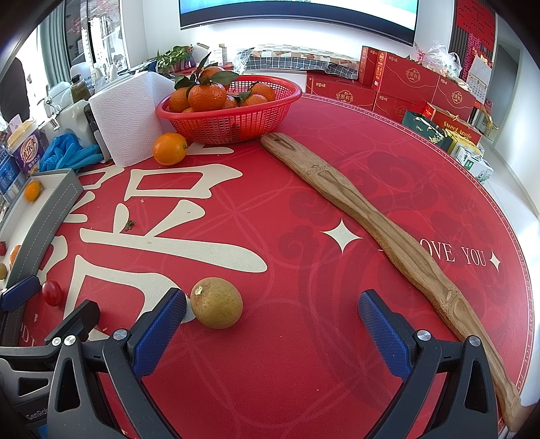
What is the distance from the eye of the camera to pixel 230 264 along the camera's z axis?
12.8 cm

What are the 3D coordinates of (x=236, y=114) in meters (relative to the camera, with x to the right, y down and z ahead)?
(-0.030, -0.100, 0.157)

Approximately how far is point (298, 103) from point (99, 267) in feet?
1.14

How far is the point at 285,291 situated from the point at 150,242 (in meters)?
0.10

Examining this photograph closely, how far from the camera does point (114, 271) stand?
4.71 inches

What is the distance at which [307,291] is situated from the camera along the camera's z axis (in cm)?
11.7

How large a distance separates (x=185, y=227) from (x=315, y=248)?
0.09 meters

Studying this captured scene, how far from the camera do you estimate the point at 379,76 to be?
871mm

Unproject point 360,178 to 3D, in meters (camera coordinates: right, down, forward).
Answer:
(0.084, -0.049, 0.180)

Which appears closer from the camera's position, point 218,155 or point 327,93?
point 218,155

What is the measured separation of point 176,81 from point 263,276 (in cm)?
24.0

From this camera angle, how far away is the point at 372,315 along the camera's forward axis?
3.54 inches

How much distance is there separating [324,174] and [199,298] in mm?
135

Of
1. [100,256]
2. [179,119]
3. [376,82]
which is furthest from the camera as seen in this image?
[376,82]

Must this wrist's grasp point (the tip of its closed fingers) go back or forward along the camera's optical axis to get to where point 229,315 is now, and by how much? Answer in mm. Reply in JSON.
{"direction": "back", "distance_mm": 38}

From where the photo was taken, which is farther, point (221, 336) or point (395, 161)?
point (395, 161)

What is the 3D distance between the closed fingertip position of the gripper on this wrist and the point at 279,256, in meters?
0.02

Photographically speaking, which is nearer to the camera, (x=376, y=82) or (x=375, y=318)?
(x=375, y=318)

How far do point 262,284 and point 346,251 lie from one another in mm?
60

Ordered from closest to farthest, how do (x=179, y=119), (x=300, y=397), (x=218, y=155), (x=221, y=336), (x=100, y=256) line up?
(x=300, y=397), (x=221, y=336), (x=100, y=256), (x=179, y=119), (x=218, y=155)

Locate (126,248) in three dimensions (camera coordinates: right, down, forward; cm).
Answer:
(-11.2, 1.3, 13.2)

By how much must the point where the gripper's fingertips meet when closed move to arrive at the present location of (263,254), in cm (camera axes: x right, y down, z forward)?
(-0.7, -2.1, 0.3)

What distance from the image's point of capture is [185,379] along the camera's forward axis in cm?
8.5

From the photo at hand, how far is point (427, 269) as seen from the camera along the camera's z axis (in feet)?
0.37

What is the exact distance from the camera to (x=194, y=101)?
17.2cm

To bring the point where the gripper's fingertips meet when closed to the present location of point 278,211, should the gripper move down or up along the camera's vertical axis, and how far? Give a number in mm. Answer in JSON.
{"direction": "up", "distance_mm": 51}

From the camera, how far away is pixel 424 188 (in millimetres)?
179
